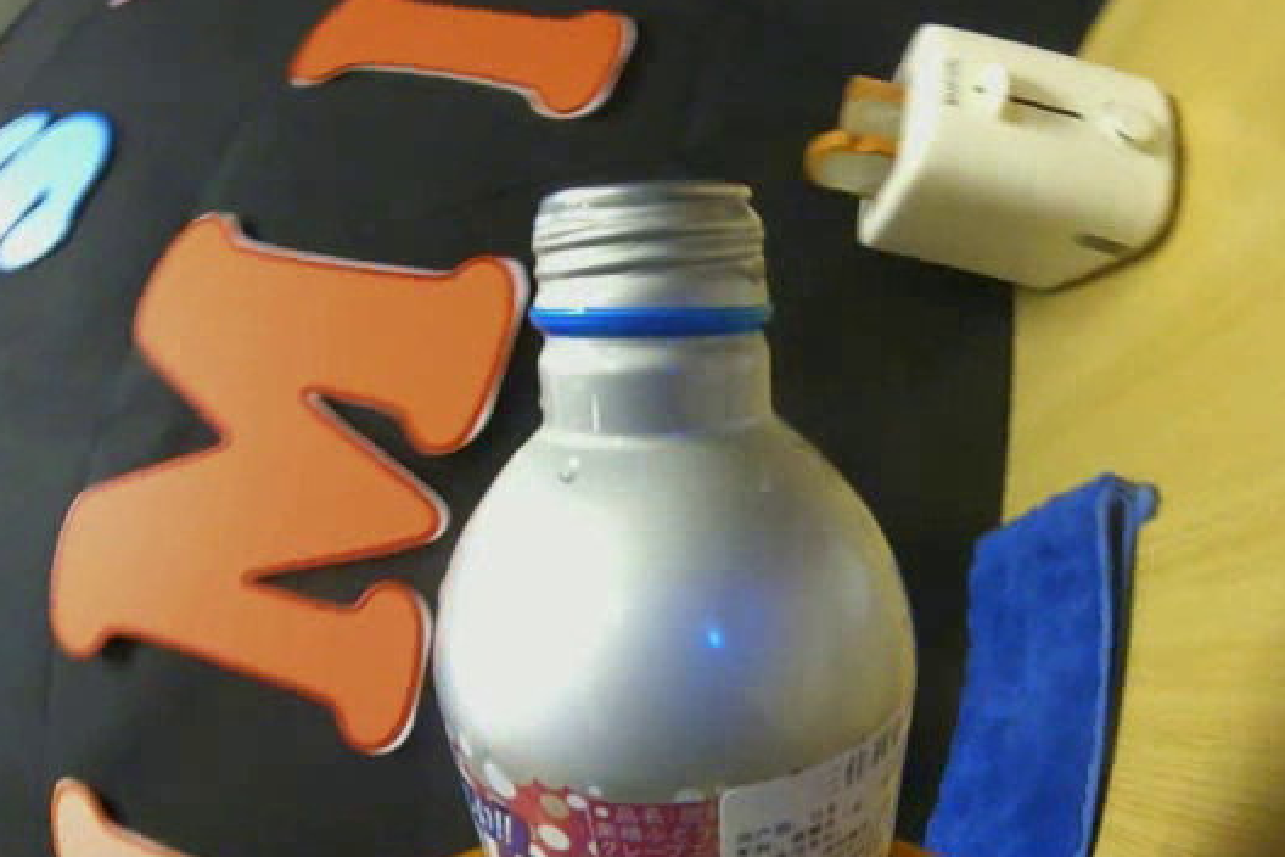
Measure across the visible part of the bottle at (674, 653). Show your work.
Real span ~ 5.7 cm
Edge pixels: (434, 653), (911, 653)
Span in the image = 911 - 434 = 477 px
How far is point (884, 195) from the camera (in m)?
0.455
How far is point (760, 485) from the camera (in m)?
0.085
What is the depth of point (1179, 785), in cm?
28.1
